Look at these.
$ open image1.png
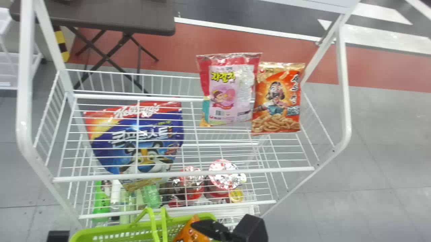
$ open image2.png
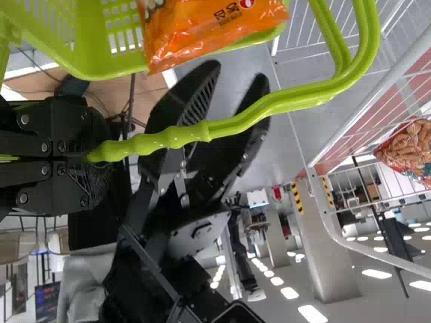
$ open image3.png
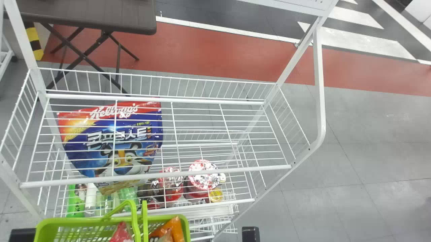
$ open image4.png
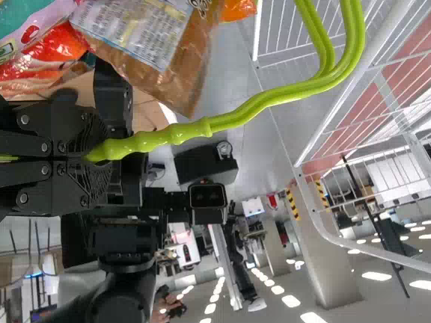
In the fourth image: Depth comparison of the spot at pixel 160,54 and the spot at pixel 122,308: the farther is the spot at pixel 122,308.
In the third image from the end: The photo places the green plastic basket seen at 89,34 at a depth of 0.349 metres.
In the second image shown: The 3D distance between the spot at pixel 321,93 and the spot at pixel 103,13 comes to 0.314 metres.
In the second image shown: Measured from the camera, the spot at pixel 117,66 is 0.352 metres away.
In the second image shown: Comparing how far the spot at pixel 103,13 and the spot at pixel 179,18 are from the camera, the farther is the spot at pixel 103,13.
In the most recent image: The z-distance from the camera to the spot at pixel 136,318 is 0.343 metres.
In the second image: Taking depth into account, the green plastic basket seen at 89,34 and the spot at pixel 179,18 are 0.159 metres apart.
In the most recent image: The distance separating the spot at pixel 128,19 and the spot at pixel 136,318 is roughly 0.318 metres.
